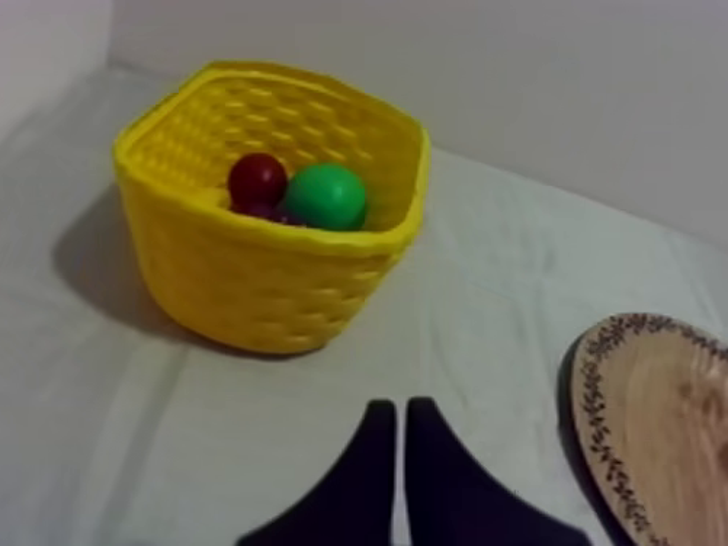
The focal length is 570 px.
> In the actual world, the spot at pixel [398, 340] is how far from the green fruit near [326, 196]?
approximately 11.8 centimetres
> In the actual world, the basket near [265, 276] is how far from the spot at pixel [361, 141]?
approximately 21.0 centimetres
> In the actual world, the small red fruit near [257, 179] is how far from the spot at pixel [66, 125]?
approximately 24.2 centimetres
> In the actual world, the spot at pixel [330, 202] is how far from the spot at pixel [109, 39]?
approximately 42.8 centimetres
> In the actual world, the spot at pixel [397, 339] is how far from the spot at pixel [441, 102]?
approximately 35.8 centimetres
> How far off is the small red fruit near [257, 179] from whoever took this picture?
approximately 42.6 centimetres
